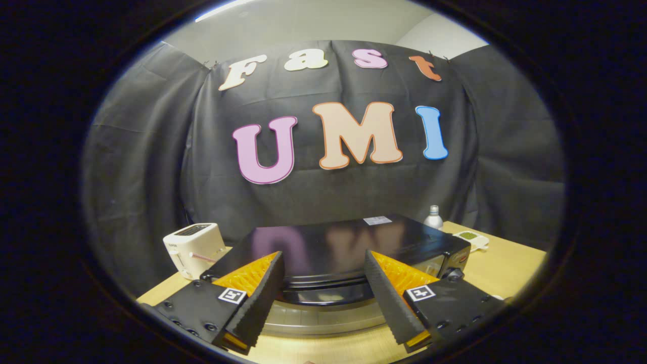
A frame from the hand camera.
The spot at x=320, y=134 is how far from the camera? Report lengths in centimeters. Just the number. 61.4
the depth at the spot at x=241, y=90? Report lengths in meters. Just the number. 0.609
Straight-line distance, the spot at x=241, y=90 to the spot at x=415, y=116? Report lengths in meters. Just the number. 0.866
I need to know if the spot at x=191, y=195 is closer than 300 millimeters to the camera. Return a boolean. False
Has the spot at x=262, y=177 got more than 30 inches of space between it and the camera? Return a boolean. False
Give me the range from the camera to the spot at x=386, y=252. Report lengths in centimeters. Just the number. 16.7
